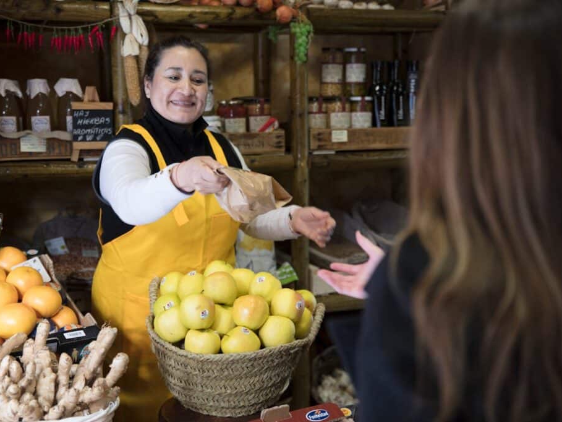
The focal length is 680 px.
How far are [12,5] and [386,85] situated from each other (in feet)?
5.40

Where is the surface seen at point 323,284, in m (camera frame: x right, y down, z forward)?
(0.19, 0.33, 3.06)

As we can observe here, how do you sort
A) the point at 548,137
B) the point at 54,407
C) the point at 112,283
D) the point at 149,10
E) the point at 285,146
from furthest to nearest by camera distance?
the point at 285,146, the point at 149,10, the point at 112,283, the point at 54,407, the point at 548,137

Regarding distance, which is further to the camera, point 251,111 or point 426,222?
point 251,111

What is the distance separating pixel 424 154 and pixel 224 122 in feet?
7.14

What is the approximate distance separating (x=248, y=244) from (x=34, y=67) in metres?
1.20

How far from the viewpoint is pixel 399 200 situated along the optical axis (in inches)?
144

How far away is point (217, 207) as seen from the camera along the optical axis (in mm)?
2059

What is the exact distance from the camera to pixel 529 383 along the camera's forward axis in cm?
69

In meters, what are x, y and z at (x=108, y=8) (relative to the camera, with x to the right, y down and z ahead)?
(-0.64, -0.74, 2.49)

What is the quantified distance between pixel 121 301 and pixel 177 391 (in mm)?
647

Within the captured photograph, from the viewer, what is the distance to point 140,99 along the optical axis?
2.67 m

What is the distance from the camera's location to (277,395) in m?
1.49

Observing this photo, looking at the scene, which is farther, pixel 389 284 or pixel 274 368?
pixel 274 368

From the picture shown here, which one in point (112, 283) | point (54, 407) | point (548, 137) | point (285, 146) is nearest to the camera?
point (548, 137)

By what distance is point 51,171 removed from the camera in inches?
100

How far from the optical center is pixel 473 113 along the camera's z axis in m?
0.69

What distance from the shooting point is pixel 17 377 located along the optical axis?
1.32 m

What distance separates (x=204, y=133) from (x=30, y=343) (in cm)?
97

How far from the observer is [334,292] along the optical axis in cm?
309

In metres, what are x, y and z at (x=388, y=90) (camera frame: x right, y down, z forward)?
(0.50, -0.56, 3.17)

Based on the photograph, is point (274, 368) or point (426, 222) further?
point (274, 368)

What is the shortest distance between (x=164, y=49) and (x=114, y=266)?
67 cm
